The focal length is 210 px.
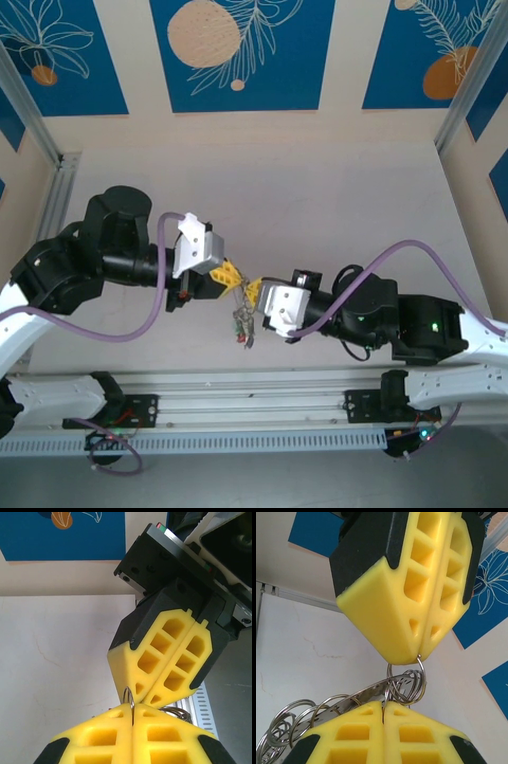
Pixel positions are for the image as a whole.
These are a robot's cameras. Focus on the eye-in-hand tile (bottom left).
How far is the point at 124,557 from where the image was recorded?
5.06 inches

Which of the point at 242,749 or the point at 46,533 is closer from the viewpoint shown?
the point at 242,749

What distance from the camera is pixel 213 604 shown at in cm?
11.7

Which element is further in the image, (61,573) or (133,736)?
(61,573)

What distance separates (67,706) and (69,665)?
122 millimetres

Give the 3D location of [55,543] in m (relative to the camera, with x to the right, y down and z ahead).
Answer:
(-0.230, -0.307, 0.674)

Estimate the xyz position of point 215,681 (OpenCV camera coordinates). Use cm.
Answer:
(23.8, 11.6, 54.1)

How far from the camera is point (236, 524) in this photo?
81 mm

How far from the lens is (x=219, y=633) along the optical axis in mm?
119

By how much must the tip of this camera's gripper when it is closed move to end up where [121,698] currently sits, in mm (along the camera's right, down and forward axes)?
(-6, 0, 25)

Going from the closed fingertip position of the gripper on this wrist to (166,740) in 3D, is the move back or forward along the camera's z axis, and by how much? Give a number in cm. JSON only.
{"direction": "back", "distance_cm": 2.0}

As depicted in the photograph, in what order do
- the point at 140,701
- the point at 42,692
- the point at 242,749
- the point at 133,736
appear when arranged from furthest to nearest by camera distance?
the point at 42,692
the point at 242,749
the point at 140,701
the point at 133,736

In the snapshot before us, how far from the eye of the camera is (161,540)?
10.6cm

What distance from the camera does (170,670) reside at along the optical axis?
4.45 inches

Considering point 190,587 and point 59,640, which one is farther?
point 59,640

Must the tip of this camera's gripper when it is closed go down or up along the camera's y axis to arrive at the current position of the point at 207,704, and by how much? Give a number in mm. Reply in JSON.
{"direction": "down", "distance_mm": 129}

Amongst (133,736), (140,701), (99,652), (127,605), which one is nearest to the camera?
(133,736)

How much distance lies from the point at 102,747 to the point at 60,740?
0.56 inches

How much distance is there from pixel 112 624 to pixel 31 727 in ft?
1.21

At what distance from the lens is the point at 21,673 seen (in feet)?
1.88

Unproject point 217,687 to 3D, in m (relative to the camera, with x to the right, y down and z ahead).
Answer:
(0.239, 0.129, 0.531)

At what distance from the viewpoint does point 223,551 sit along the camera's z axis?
0.10 m

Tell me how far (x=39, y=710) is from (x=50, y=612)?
1.159 feet

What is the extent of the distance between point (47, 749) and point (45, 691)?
0.52 meters

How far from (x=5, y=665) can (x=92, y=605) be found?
33.7 cm

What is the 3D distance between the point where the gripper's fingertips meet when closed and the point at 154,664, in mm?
31

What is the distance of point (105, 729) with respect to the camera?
2.83 inches
